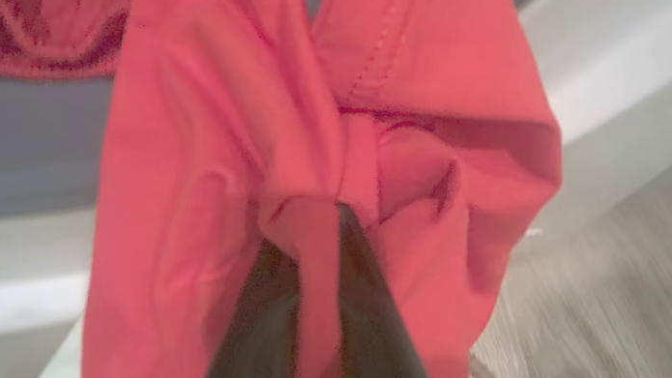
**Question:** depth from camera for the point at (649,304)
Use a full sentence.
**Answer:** Along the camera's viewing axis, the point at (649,304) is 54.6 cm out.

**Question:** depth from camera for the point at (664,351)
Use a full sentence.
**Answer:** Along the camera's viewing axis, the point at (664,351) is 52.1 cm out.

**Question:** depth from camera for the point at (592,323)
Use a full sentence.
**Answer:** Along the camera's viewing axis, the point at (592,323) is 52.9 cm out.

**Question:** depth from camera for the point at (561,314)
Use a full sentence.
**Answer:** Along the camera's viewing axis, the point at (561,314) is 53.1 cm out.

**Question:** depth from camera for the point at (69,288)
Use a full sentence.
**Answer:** Along the camera's viewing axis, the point at (69,288) is 21.9 cm out.

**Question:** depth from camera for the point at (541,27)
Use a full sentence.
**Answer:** Along the camera's viewing axis, the point at (541,27) is 16.4 cm out.

